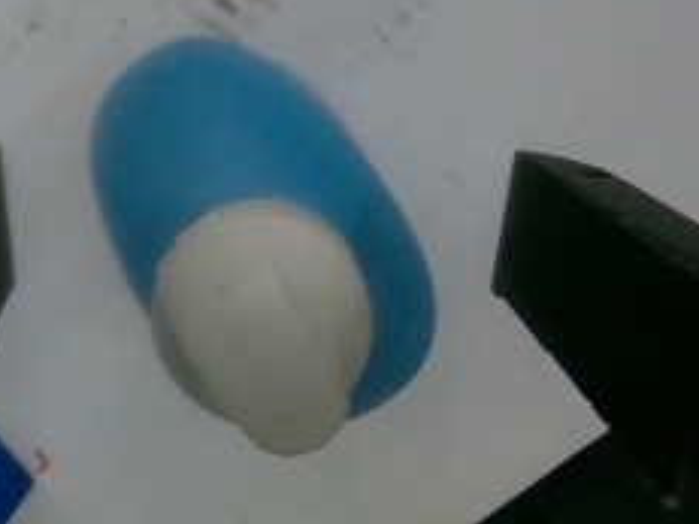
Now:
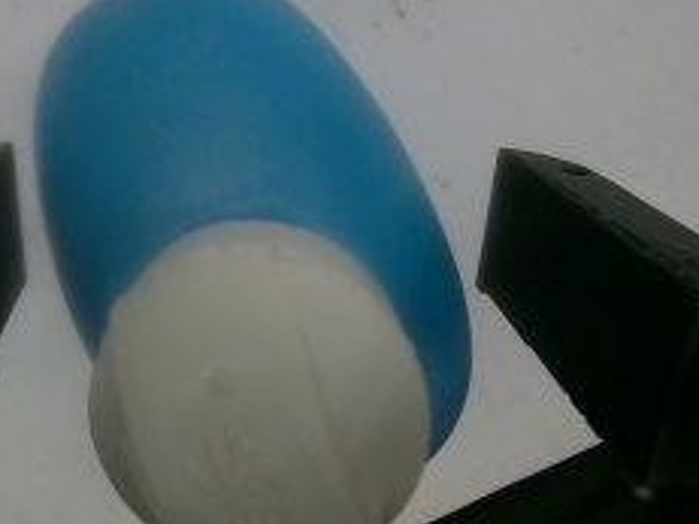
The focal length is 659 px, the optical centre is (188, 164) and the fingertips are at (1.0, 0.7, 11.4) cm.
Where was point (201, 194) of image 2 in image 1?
[210, 188]
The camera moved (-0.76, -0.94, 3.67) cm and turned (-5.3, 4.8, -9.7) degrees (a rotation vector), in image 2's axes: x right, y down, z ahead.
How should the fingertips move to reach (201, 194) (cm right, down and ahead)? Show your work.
In image 1: (210, 188)
Lens distortion: small
Without the rotation = (210, 188) rotated by (5.3, -4.8, 9.7) degrees = (156, 126)
Disparity in y = 126 - 194 = -68 px
Pixels from centre = 126 - 164 = -38 px
Depth = (focal length * move down - pixels from centre * move ahead) / disparity = (659 * (-0.94) - (-38) * 3.67) / (-68) = (-619.46 - (-139.46)) / (-68) = -480 / (-68) = 7.1 cm
Right of the camera = (x - centre x) * depth / focal length = (201 - 188) * 7.1 / 659 = 0.1 cm
Down from the camera = (y - centre y) * depth / focal length = (194 - 164) * 7.1 / 659 = 0.3 cm
From the fingertips = (right, down, depth) - fingertips = (0.1, 0.3, 7.1) - (1.0, 0.7, 11.4) = (-0.9, -0.4, -4.3) cm
Between the fingers? maybe
